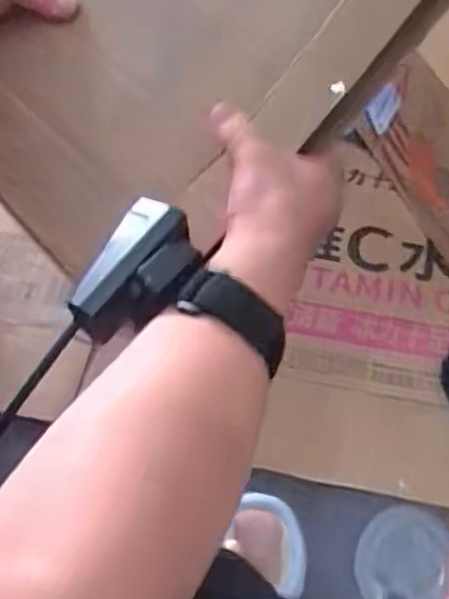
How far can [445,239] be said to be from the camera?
728 millimetres

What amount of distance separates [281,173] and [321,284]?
0.387 m

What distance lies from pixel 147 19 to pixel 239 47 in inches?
2.46

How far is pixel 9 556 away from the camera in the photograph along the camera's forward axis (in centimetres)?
23.1

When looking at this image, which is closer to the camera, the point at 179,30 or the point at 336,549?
the point at 179,30

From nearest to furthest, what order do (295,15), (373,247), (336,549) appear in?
(295,15) < (336,549) < (373,247)

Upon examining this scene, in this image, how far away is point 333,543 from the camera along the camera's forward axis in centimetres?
63.8

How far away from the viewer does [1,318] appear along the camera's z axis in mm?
748

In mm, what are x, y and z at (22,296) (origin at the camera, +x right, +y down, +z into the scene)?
(-220, -5, 758)

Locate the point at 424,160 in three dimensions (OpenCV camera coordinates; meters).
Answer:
(0.217, -0.150, 0.710)

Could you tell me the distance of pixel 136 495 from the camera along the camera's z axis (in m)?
0.248

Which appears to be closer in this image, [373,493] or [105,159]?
[105,159]

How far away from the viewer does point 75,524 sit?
0.786 feet

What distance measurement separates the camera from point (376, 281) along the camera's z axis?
0.733 m

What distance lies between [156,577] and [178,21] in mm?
318

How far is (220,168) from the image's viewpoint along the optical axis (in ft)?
1.312

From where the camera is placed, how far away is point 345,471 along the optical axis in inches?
26.04

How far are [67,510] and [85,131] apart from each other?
10.64 inches

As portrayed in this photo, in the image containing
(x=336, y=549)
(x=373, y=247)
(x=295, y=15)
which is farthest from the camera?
(x=373, y=247)

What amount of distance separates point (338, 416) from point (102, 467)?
463mm

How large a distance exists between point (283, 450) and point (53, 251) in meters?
0.342

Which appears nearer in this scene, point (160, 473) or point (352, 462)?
point (160, 473)

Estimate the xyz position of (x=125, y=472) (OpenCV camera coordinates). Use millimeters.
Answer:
(-35, 61, 252)
